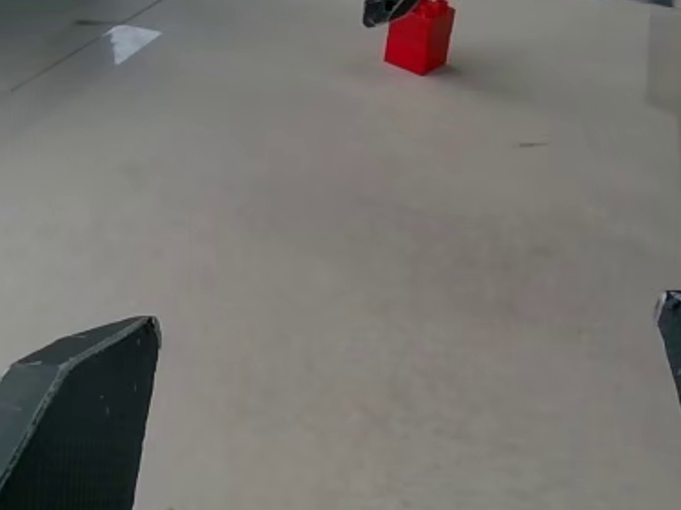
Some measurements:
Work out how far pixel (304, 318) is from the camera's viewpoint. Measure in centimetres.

25.7

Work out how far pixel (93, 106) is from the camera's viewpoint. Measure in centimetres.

36.9

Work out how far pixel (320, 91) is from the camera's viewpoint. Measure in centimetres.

40.9

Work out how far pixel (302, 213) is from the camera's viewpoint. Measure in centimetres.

31.0

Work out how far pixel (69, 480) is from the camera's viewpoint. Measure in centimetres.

7.1

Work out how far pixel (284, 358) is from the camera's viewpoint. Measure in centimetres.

24.1

